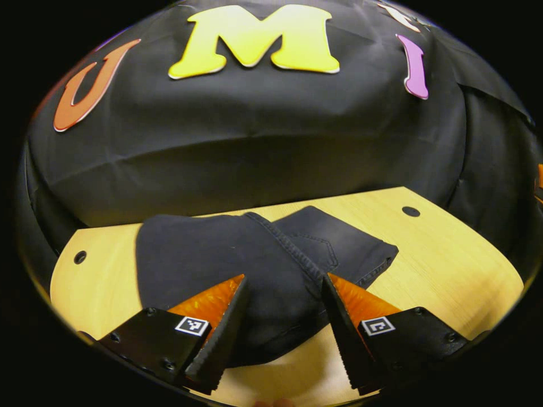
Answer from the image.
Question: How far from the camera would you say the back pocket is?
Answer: 24.1 cm

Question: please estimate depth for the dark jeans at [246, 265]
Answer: 20.5 cm

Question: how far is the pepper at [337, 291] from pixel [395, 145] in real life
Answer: I'd need a view that shows the pepper, and this one doesn't.

